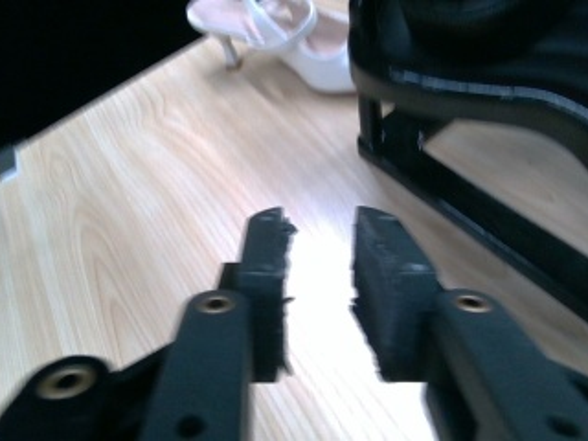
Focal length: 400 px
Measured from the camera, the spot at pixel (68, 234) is fourteen inches away.
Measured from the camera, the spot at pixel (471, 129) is twelve inches away.
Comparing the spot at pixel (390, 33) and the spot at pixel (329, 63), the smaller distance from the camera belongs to the spot at pixel (390, 33).
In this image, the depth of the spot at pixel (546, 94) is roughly seven inches.
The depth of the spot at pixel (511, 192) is eleven inches.
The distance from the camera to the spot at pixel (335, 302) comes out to ten inches.
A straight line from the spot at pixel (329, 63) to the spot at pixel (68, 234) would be eleven inches long.
